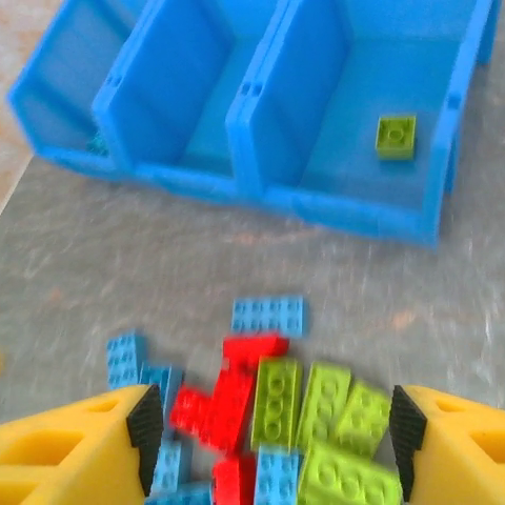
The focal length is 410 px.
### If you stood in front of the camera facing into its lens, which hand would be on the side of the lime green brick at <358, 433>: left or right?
left

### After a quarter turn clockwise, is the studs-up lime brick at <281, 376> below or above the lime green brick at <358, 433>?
above

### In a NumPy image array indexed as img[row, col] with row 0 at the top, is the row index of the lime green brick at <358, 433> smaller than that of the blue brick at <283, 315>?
no

